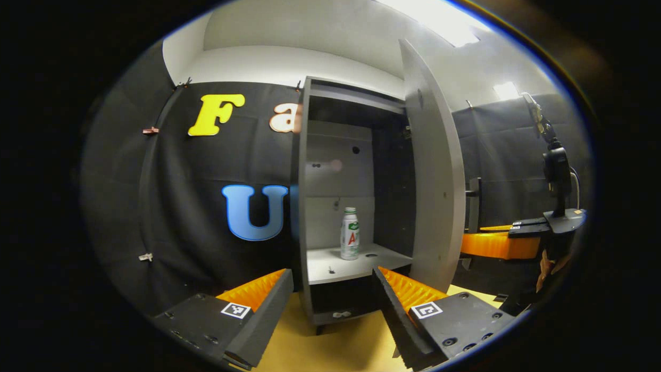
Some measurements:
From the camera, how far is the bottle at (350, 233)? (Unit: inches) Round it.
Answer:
22 inches
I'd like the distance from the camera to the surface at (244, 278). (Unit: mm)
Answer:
660 millimetres
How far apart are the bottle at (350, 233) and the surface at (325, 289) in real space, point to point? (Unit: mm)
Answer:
343 millimetres
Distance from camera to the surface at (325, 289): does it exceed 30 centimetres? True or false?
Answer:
True
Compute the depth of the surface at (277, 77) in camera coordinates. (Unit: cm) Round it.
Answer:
90 centimetres
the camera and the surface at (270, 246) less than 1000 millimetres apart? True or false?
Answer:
True
